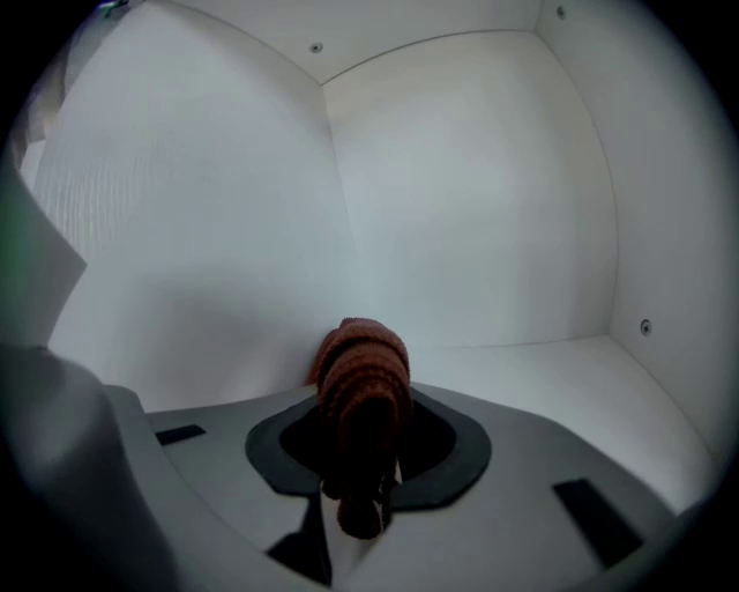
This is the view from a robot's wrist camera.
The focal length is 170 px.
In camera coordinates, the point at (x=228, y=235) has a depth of 8.5 centimeters.
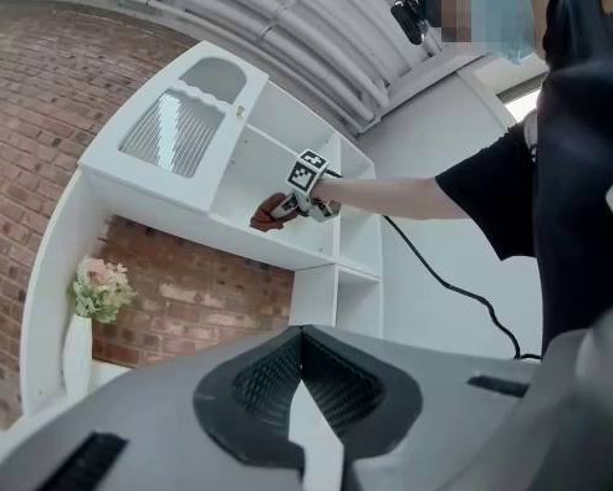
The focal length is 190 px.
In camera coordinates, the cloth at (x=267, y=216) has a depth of 49.9 centimeters.
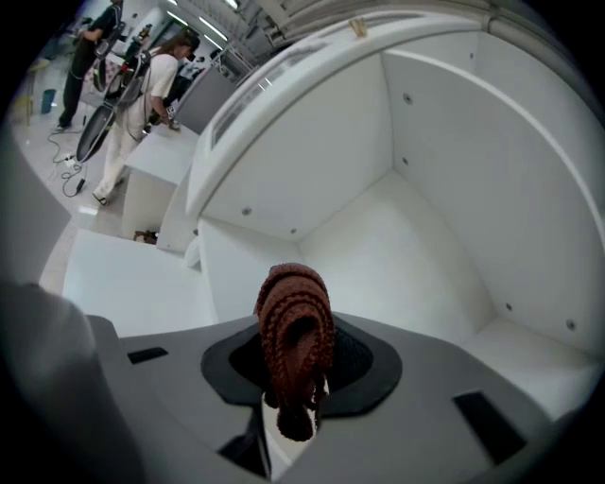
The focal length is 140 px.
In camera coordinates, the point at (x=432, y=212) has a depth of 22.3 centimeters.
